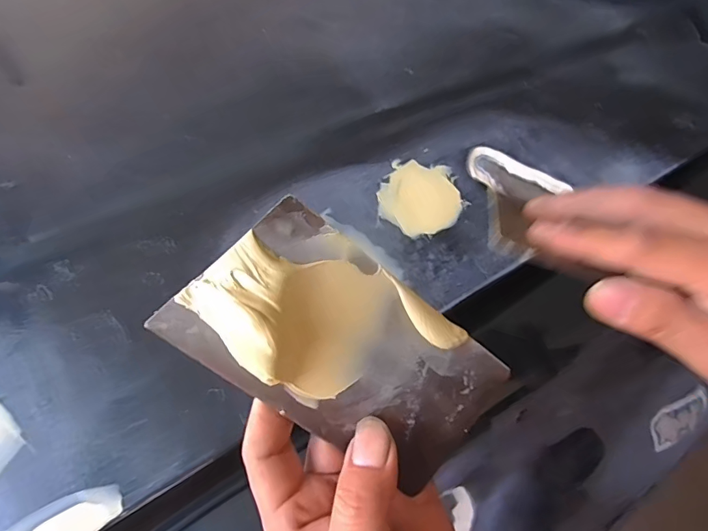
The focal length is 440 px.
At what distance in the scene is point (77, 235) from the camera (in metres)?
0.380

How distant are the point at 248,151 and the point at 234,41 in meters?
0.228

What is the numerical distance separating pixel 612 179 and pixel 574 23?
0.278 meters

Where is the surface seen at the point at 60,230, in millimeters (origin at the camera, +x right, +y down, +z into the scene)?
(-258, -31, 384)

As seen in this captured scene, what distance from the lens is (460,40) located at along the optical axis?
524mm

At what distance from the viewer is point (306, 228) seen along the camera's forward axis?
173mm

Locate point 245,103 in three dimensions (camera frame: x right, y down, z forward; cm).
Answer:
(-11.6, -17.2, 46.4)

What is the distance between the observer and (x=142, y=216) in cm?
38.4

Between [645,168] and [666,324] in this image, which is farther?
[645,168]

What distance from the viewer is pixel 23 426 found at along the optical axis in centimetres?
28.8

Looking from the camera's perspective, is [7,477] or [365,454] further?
[7,477]

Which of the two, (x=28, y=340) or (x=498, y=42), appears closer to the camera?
(x=28, y=340)

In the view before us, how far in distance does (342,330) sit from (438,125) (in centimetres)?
32.3

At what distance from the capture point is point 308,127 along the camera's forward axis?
436 mm

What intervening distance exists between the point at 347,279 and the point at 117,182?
1.090 ft

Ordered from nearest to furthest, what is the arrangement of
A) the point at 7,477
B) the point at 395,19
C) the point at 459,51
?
the point at 7,477
the point at 459,51
the point at 395,19

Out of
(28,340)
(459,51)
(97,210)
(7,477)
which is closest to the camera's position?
(7,477)

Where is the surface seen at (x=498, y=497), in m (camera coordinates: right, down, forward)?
(0.113, 0.182, 0.343)

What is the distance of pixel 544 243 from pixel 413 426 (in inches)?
4.14

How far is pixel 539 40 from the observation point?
0.520m

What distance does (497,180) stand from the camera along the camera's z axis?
393 mm

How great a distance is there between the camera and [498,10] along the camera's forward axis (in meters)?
0.572

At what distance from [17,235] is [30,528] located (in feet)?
0.808
